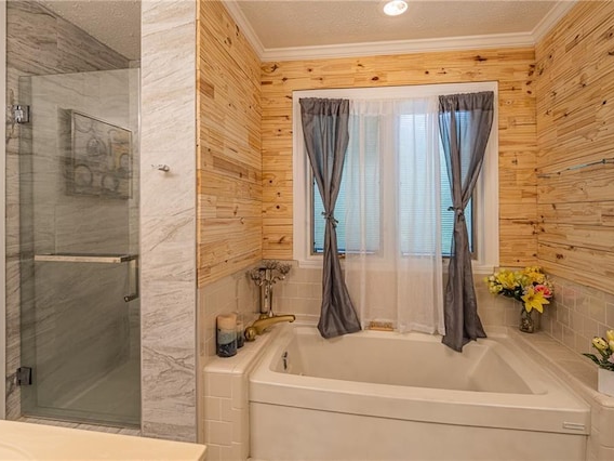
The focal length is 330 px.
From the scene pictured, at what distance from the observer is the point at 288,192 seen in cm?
235

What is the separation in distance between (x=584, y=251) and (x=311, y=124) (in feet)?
5.57

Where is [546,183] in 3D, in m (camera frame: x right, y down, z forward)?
(1.44, -0.28, 1.97)

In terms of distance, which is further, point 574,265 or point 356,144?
point 356,144

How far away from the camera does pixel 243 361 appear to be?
5.41 ft

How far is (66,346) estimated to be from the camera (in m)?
1.86

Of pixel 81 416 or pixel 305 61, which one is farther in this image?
pixel 305 61

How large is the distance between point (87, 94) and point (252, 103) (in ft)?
2.98

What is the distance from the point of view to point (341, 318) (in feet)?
7.30

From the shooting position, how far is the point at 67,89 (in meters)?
1.83

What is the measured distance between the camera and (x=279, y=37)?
2.15 m

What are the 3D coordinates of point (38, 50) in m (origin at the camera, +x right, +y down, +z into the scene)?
(-1.41, -0.95, 1.79)

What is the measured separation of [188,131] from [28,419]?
166cm

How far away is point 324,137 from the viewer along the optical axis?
7.35ft

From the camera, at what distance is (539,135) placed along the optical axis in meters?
2.04

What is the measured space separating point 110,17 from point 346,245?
188cm

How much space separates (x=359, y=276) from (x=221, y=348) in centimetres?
102

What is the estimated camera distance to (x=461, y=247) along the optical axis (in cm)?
206

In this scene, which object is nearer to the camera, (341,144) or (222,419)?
(222,419)

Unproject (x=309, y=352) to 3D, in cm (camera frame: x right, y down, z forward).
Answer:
(2, 82, 225)

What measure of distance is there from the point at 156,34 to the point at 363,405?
1945 millimetres
